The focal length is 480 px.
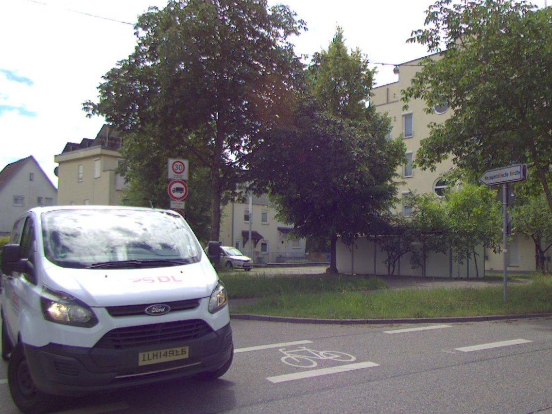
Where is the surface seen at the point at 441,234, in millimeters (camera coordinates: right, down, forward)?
(7268, 1148, 20382)

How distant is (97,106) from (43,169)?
45.7 m

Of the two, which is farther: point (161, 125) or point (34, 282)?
point (161, 125)

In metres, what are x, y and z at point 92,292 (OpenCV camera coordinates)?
(-1.60, 0.72, 4.32)

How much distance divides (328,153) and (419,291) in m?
4.99

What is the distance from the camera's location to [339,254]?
24.8 metres

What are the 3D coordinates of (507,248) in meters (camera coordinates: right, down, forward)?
(14.81, 2.54, 29.35)

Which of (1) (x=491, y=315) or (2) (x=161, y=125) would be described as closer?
(1) (x=491, y=315)

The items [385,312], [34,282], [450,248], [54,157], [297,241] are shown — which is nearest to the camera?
[34,282]

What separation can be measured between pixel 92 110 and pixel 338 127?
8.03 m

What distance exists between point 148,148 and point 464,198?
13.2 metres

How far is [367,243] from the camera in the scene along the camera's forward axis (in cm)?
2400

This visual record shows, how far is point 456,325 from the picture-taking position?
27.8 ft

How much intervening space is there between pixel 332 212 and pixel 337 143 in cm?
684

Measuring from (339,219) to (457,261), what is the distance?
19.7ft

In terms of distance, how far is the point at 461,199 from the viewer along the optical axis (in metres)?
20.3

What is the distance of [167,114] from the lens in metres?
15.6

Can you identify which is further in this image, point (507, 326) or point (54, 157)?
point (54, 157)

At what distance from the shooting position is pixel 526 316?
9.24 meters

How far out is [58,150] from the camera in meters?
43.7

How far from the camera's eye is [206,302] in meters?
5.03

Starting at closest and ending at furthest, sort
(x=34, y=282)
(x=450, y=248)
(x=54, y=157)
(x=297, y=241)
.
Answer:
(x=34, y=282), (x=450, y=248), (x=54, y=157), (x=297, y=241)

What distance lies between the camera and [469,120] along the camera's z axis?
34.1 feet
